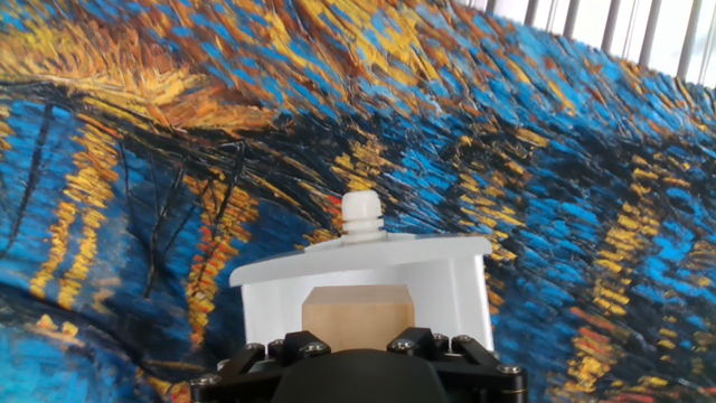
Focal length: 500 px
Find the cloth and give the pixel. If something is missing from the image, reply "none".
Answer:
(168,133)
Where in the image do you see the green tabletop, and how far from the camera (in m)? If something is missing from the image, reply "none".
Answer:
none
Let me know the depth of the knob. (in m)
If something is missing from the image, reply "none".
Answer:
0.355 m or so.
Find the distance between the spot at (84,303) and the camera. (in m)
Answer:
0.520 m.
